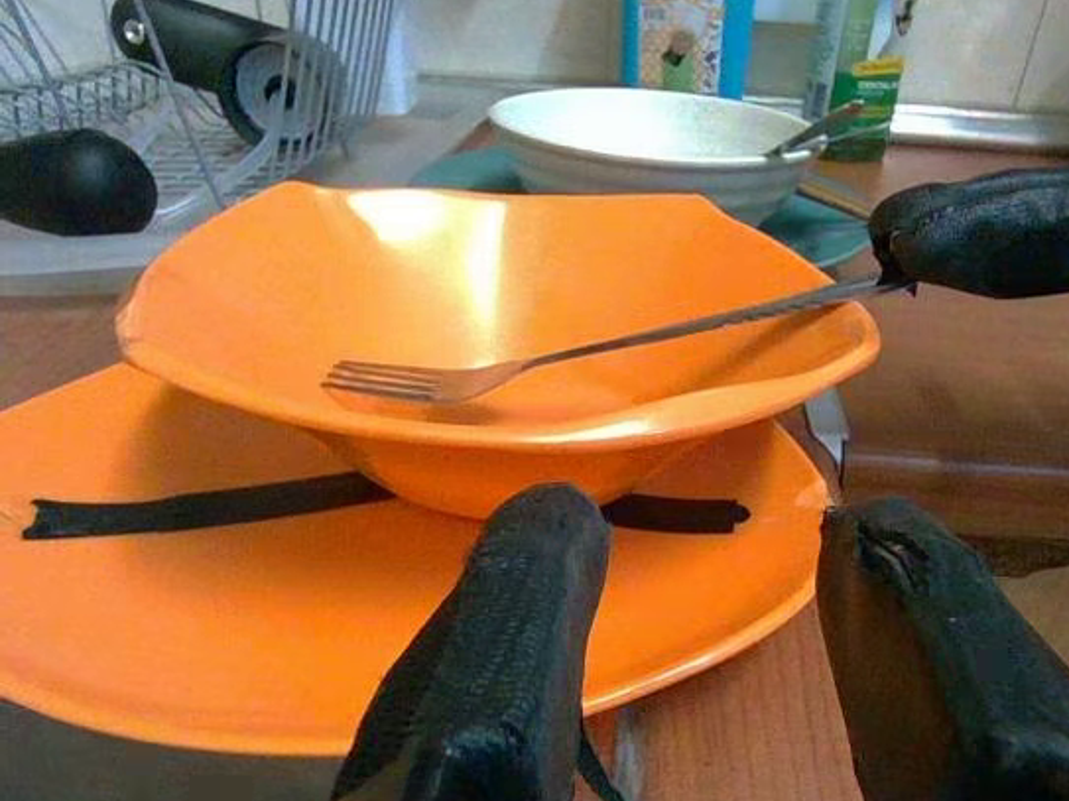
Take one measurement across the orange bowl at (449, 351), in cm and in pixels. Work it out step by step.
True span ~ 14.5 cm
Edge pixels: (120, 342), (866, 364)
Span in pixels = sqrt((866 - 120)**2 + (364 - 342)**2) = 746 px
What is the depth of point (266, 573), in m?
0.182
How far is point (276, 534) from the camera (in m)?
0.195
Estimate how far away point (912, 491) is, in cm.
27.9
